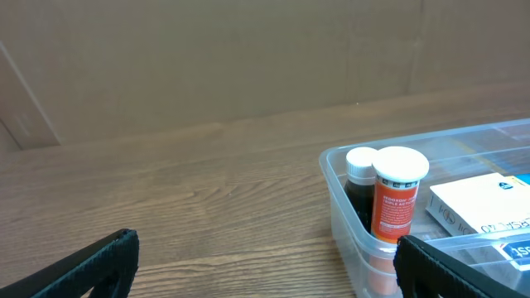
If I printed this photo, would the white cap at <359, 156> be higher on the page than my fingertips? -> yes
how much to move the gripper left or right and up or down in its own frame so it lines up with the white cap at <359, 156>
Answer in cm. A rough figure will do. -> 8 centimeters to the right and 3 centimeters down
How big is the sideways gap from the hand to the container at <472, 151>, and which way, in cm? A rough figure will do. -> 22 centimeters to the right
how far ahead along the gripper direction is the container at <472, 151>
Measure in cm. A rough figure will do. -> 18 centimeters
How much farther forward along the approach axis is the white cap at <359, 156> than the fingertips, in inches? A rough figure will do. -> 5 inches
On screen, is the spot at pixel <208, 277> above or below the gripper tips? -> below
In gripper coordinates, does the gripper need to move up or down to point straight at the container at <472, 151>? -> down
